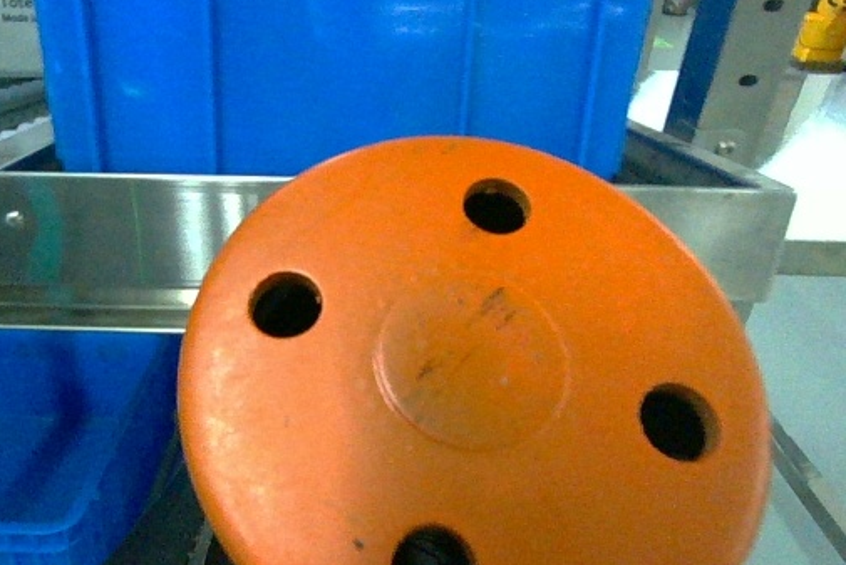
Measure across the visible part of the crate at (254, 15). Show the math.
True size: about 31.5 cm
Opposite edges: (39, 15), (647, 15)
Size in pixels = 647 - 39 = 608 px
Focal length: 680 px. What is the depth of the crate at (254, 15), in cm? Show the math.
Distance = focal length * true size / size in pixels = 680 * 31.5 / 608 = 35.2 cm
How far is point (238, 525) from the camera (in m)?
0.069
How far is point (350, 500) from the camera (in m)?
0.071
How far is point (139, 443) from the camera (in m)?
0.886
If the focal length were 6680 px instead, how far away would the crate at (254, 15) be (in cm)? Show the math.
Distance = focal length * true size / size in pixels = 6680 * 31.5 / 608 = 346.1 cm
